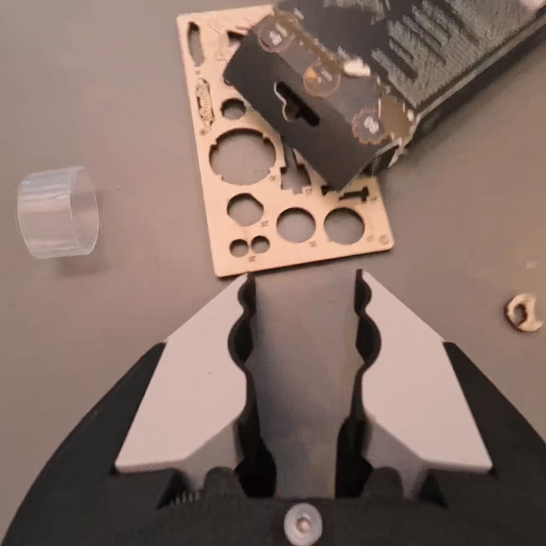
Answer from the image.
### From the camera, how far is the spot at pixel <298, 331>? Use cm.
It's roughly 14.7 centimetres from the lens.

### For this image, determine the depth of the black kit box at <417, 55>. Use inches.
That's 6.3 inches.

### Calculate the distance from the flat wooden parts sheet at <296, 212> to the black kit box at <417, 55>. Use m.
It's about 0.097 metres.

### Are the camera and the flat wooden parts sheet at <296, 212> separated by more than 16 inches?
No.

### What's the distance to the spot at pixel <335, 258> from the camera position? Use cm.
15.8 centimetres, roughly.

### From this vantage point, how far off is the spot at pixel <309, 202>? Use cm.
The depth is 16.5 centimetres.

